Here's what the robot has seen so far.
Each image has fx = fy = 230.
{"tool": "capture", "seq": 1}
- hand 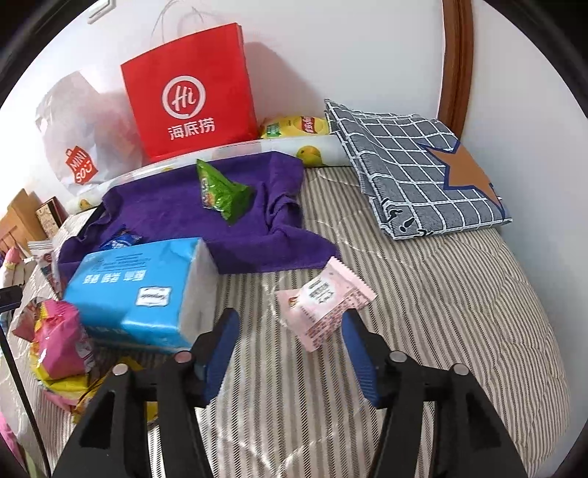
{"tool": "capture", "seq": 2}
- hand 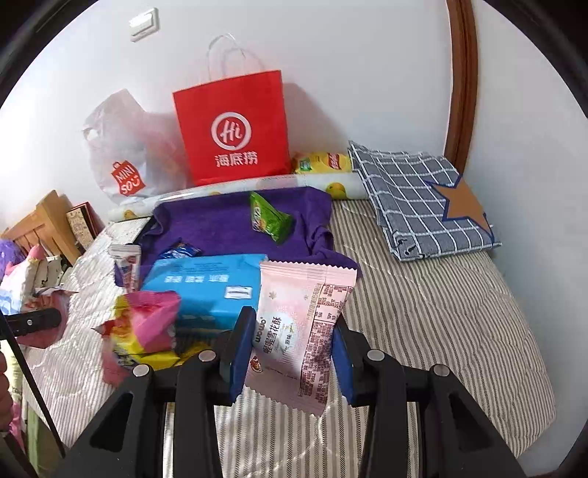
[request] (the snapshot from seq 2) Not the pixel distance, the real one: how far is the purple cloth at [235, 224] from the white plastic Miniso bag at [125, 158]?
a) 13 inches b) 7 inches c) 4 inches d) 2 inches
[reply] a) 13 inches
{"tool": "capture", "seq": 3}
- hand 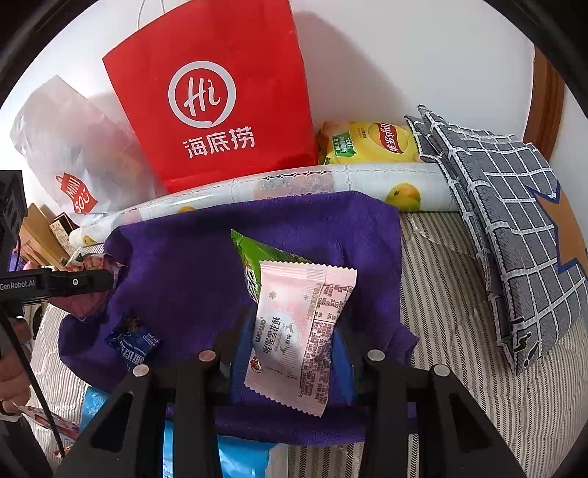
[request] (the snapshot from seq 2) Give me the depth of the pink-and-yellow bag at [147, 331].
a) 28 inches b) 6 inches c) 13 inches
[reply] b) 6 inches
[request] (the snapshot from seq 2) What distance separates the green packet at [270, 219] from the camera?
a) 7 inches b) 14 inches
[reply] b) 14 inches
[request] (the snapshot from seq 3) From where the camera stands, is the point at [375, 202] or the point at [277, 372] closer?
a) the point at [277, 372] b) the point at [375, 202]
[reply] a) the point at [277, 372]
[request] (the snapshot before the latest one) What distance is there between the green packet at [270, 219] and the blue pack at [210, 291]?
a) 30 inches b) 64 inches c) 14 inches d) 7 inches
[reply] d) 7 inches
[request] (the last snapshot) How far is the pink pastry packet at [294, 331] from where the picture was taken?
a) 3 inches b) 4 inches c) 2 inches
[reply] b) 4 inches
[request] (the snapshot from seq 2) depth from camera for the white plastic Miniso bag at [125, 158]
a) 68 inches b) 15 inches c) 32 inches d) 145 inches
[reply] b) 15 inches
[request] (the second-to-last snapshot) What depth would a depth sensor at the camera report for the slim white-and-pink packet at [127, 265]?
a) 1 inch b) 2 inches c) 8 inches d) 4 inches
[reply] c) 8 inches
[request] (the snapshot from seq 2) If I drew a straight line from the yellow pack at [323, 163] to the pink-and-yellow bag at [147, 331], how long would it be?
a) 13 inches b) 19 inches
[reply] b) 19 inches
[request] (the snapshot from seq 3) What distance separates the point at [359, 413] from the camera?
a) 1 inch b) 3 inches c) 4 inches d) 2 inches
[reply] c) 4 inches
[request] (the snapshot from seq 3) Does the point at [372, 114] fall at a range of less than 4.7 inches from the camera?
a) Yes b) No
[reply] b) No
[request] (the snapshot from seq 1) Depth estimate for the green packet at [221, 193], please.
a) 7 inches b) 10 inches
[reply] b) 10 inches
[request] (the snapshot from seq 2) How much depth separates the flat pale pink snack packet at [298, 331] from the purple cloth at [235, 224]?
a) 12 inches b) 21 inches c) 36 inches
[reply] a) 12 inches
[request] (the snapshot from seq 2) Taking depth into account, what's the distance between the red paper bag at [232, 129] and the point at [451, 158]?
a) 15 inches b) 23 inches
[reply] b) 23 inches
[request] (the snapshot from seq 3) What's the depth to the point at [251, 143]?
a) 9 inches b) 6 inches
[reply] a) 9 inches
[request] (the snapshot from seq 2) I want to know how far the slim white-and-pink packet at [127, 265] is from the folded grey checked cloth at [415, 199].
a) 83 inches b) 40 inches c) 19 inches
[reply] c) 19 inches
